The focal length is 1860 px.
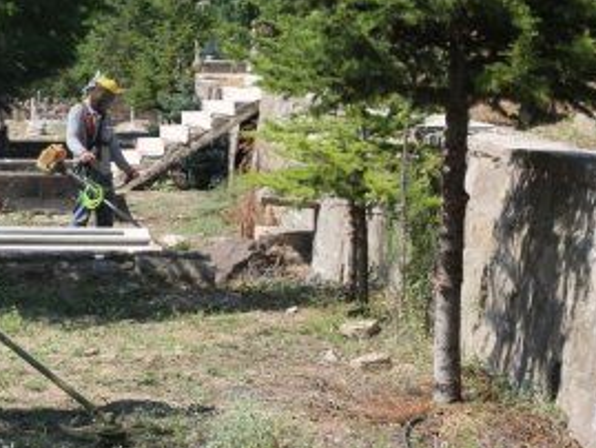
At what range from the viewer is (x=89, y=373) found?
10.5 meters

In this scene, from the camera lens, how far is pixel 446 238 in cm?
935

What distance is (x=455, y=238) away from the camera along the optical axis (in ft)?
30.7

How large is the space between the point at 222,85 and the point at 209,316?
2155 cm

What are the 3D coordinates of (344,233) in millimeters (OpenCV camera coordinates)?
(358, 77, 14395)

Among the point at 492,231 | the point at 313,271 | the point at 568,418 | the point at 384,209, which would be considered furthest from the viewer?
the point at 313,271

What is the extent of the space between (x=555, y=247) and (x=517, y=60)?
122 centimetres

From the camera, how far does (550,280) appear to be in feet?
30.7

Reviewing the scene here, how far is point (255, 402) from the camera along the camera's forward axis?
30.7 ft

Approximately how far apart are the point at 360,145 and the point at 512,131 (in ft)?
5.39

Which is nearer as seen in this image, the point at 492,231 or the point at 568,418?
the point at 568,418

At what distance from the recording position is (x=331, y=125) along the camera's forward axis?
1246 centimetres

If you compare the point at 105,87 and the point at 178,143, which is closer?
the point at 105,87

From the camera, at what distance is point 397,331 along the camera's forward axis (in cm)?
1158

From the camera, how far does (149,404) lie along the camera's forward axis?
949 cm

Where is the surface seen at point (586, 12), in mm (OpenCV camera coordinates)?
(1296, -954, 8459)

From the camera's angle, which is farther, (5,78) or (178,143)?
(5,78)

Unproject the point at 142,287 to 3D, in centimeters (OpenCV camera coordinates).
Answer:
(-121, 49, 1439)

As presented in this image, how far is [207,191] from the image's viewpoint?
25.5 meters

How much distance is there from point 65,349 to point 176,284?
3232mm

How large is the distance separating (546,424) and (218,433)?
165 centimetres

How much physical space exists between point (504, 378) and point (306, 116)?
265 cm

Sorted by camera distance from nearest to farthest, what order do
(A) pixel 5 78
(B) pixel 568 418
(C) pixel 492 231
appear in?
(B) pixel 568 418 → (C) pixel 492 231 → (A) pixel 5 78
